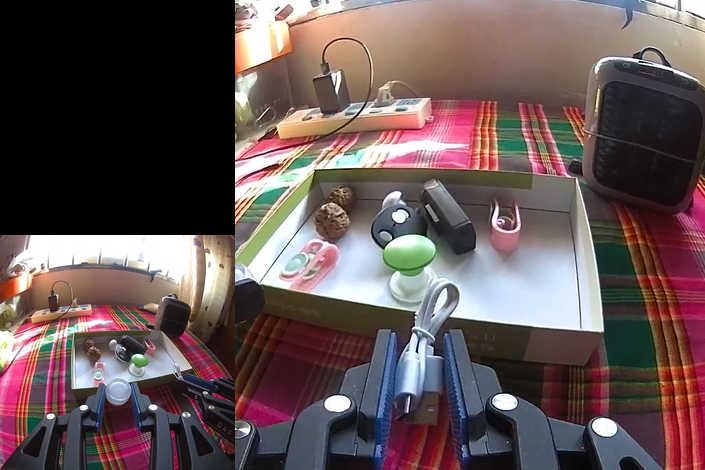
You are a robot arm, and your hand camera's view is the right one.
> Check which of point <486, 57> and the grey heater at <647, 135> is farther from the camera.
point <486, 57>
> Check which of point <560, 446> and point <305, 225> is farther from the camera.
point <305, 225>
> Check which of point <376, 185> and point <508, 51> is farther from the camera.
point <508, 51>
